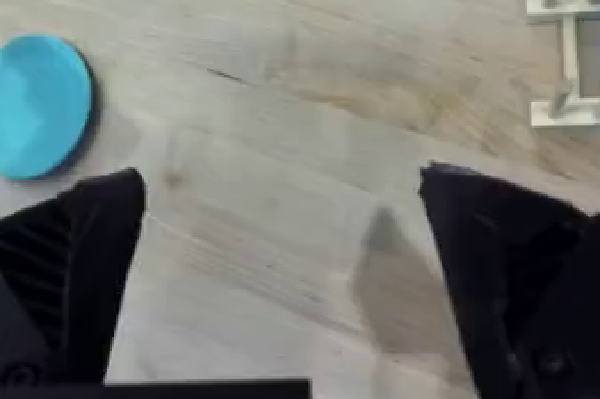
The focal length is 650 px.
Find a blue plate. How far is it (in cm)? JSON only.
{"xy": [31, 93], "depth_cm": 51.4}
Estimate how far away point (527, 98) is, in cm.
40.1
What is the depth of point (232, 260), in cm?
44.2
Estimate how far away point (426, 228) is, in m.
0.407
